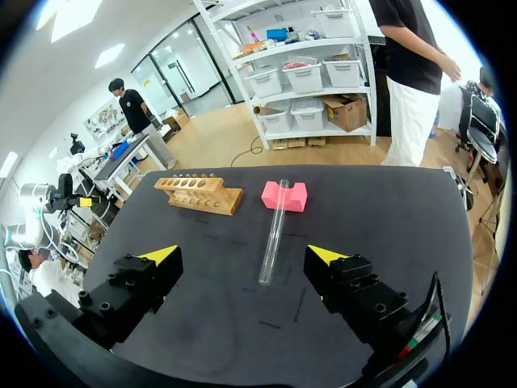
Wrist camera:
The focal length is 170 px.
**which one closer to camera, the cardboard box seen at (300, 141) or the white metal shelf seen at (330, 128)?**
the white metal shelf

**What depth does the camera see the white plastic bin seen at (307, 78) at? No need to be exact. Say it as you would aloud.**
one hundred four centimetres

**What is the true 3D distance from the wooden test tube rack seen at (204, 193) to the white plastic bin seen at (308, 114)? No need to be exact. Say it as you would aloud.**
one hundred thirty-two centimetres

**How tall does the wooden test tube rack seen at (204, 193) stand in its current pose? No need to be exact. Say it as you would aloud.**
nine centimetres

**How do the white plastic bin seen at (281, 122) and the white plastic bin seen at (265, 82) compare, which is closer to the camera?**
the white plastic bin seen at (265, 82)

